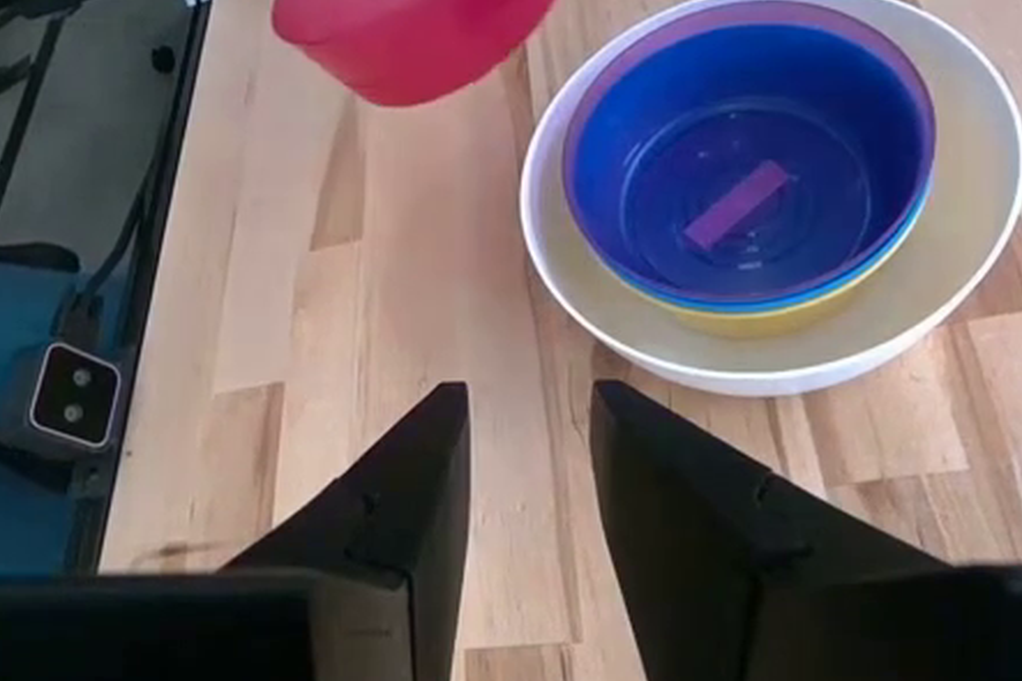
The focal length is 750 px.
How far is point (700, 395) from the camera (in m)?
0.282
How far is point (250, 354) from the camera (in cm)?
37.4
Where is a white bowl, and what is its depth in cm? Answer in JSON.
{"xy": [965, 211], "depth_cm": 22.1}
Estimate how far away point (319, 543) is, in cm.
6.1
